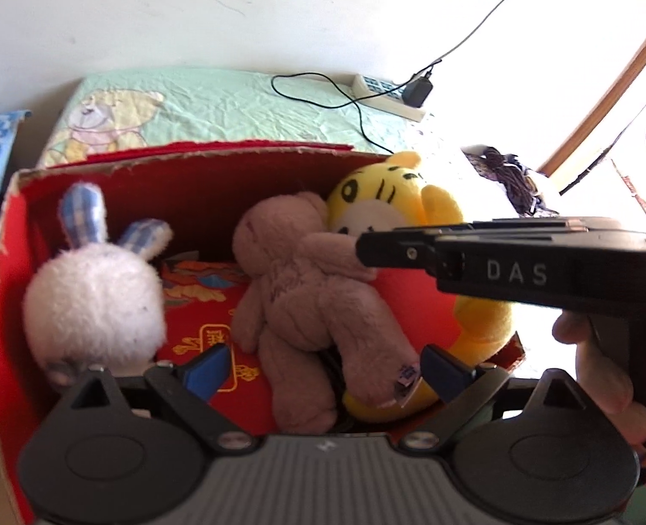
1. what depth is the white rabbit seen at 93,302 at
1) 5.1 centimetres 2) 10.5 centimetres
2)
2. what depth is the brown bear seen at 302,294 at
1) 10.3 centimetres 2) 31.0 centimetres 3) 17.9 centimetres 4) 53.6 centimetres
3)
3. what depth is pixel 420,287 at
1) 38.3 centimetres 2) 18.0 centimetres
2)
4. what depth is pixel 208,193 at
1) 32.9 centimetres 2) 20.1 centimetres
2)
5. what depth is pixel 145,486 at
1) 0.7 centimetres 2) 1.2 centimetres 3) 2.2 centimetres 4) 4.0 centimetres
4)
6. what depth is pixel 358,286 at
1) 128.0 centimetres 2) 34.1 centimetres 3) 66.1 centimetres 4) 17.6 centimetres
4)
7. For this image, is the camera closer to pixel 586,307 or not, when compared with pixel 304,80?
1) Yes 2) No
1)
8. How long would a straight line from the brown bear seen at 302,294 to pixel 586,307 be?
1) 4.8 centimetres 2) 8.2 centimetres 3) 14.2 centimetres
3)
